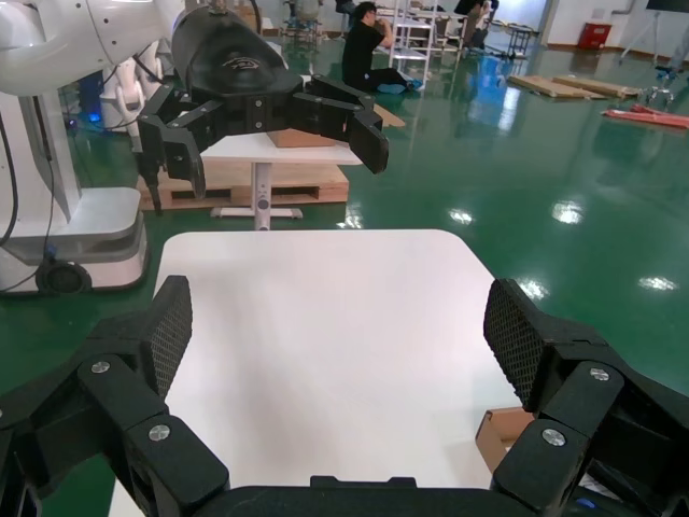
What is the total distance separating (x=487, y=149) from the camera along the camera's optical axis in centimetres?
372.5

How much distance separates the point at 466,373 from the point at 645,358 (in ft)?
5.207

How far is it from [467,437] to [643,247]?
2475 mm

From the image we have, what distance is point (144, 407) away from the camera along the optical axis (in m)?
0.085

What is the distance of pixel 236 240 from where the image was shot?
0.909 meters

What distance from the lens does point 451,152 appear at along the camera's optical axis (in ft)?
11.990

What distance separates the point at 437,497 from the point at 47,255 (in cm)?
208.9

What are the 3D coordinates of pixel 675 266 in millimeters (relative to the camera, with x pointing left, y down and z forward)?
(-1630, 41, 2417)

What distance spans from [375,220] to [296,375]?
215.4 centimetres

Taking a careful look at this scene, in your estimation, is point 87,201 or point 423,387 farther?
point 87,201

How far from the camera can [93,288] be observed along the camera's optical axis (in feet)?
6.306

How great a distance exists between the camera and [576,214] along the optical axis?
284.2 centimetres

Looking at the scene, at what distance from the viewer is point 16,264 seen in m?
1.778

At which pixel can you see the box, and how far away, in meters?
(500, 432), 0.524 meters

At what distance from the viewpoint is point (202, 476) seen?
7.2 centimetres

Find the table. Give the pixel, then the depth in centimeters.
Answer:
(328, 324), 71.6 centimeters

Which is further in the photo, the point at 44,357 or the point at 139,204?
the point at 139,204

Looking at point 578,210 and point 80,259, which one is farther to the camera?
point 578,210

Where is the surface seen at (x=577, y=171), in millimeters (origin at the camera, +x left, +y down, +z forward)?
(-1619, -604, 3386)
